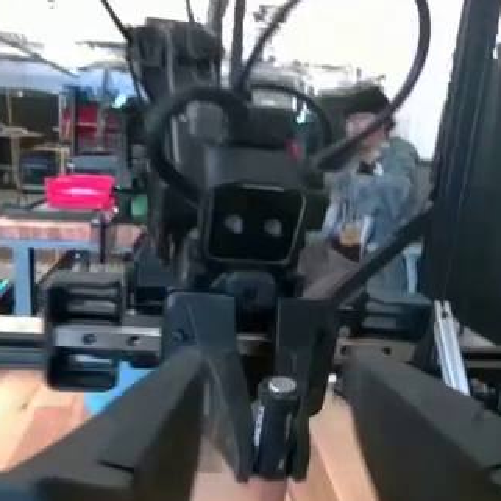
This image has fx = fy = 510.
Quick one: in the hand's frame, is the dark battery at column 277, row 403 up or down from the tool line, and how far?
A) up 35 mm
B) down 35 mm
B
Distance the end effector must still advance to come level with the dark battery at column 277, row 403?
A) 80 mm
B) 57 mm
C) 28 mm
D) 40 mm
D
